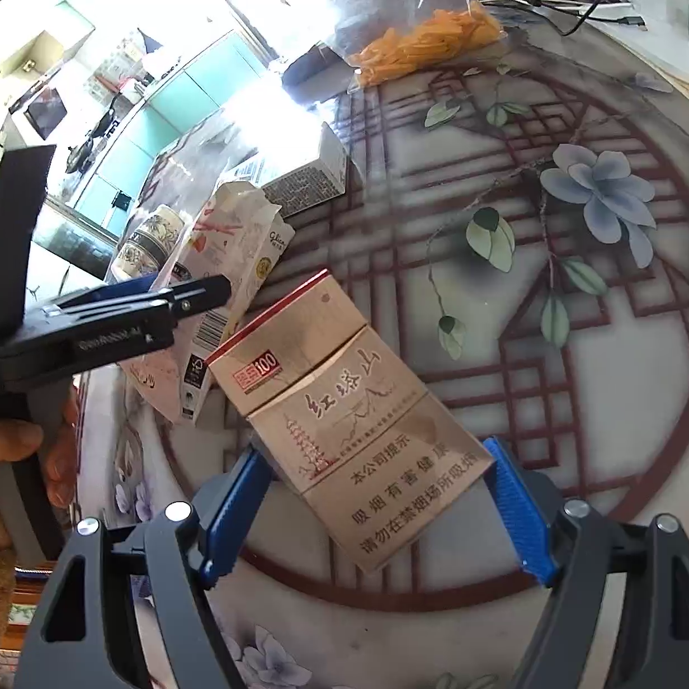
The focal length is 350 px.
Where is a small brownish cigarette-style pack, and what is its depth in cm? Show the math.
Pixel: (359, 438)
Opposite edges: (282, 472), (406, 365)
Span in the image = sqrt((406 - 282)^2 + (472 - 365)^2) = 164 px
Actual span ≈ 5.1 cm
Distance = focal length * actual span / span in the image = 350 * 5.1 / 164 = 10.9 cm
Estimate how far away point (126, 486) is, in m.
0.237
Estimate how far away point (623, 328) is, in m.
0.130
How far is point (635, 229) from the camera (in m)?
0.138
